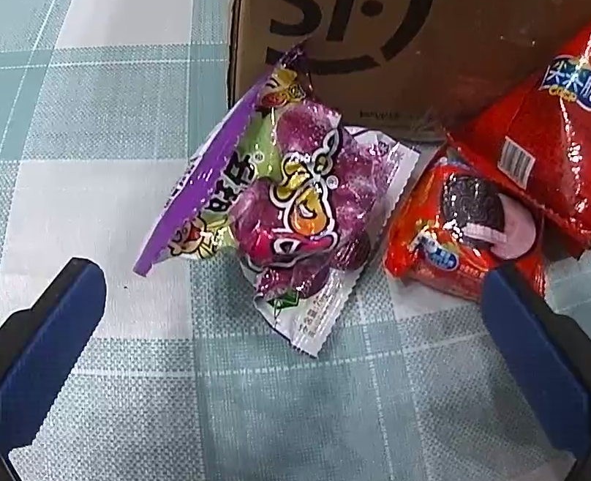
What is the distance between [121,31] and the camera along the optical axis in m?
0.26

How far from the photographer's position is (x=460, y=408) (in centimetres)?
19.1

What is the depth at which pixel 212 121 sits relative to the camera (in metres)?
0.24

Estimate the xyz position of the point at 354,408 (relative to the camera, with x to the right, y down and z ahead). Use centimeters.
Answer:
(2.5, 7.4, 18.6)

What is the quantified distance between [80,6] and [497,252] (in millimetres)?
308

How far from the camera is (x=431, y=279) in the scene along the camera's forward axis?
0.20m

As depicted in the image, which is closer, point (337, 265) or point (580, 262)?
point (337, 265)

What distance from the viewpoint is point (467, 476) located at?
177 millimetres

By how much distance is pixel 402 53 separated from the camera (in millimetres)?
181

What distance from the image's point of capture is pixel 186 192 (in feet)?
0.49

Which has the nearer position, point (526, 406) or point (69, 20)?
point (526, 406)

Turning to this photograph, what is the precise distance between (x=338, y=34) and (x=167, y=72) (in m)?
0.12

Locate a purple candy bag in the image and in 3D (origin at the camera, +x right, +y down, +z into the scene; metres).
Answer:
(298, 193), at (0.001, -0.018, 0.170)

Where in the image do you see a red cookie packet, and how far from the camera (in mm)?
(457,222), 190 mm

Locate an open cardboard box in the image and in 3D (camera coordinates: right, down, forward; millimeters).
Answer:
(451,25), at (67, -87, 166)

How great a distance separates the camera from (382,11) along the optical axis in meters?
0.16

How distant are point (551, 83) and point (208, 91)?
0.19 meters

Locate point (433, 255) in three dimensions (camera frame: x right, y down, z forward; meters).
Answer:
(0.059, 0.008, 0.189)

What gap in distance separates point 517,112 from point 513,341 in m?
0.14

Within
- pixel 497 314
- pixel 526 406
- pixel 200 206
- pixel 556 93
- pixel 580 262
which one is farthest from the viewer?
pixel 580 262

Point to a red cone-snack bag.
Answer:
(575, 121)
